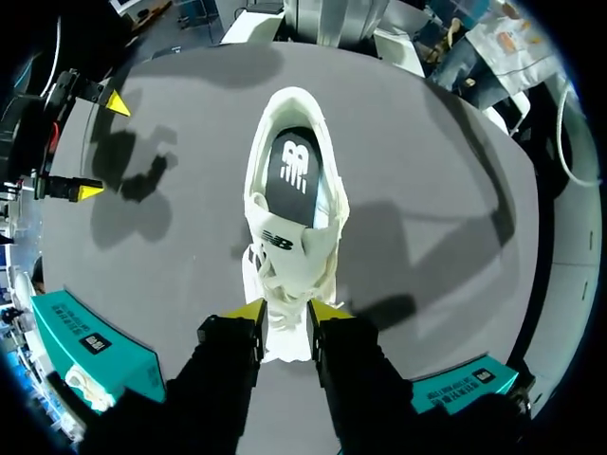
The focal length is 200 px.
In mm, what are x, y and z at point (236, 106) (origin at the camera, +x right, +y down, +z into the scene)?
(-91, -186, 264)

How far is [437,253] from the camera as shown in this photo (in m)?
0.259

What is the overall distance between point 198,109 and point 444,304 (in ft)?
1.735

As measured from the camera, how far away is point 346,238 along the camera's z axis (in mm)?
258

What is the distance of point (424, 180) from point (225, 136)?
12.28 inches

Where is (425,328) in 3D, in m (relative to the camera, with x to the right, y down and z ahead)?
(0.218, 0.173, 0.252)

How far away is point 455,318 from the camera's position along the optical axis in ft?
0.833

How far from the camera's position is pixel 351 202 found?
0.852 ft

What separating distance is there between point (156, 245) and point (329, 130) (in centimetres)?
30.8

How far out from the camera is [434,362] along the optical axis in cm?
24.8

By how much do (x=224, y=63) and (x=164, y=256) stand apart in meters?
0.355

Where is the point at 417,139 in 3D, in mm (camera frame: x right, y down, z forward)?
(204, -144, 267)

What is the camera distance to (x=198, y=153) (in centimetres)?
25.9

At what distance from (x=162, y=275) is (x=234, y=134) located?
0.775ft

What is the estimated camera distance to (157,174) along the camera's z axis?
256mm

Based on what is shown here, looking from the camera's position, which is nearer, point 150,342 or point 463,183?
point 150,342

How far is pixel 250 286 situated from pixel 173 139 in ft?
0.847

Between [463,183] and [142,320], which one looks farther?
[463,183]

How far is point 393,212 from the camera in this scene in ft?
0.855

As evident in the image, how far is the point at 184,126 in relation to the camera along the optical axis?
26.0 centimetres
